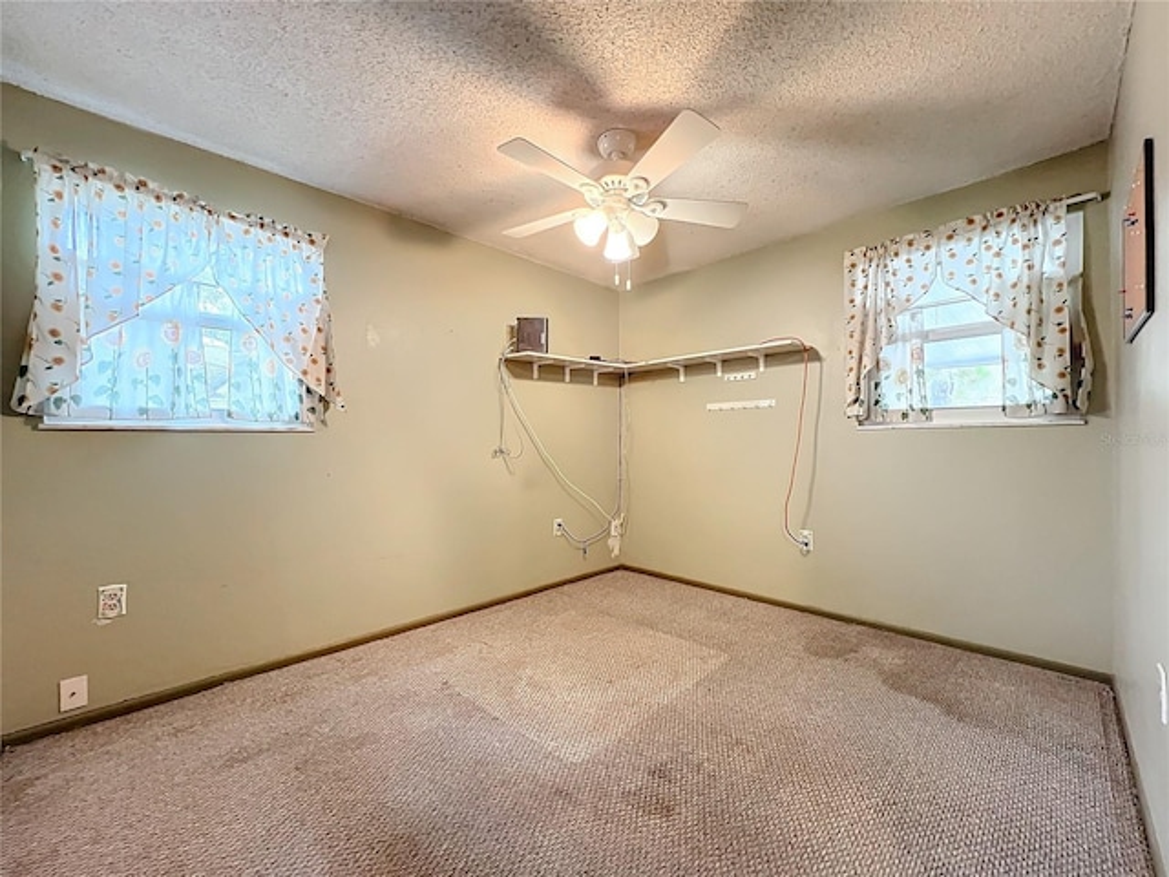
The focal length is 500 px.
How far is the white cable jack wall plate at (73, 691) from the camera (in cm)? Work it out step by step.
Edge pixels: (73, 677), (73, 710)
Real size ≈ 12.8 cm
Size in pixels = 710 - 677 = 33 px
Distance = focal length · real size / size in pixels = 500 · 12.8 / 33 = 193.9 cm
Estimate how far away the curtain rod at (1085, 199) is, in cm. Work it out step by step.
Edge pixels: (1064, 201), (1106, 193)
Real size ≈ 18.9 cm
Size in pixels = √((1106 - 1064)² + (201 - 193)²) = 43 px
Distance = focal length · real size / size in pixels = 500 · 18.9 / 43 = 219.8 cm
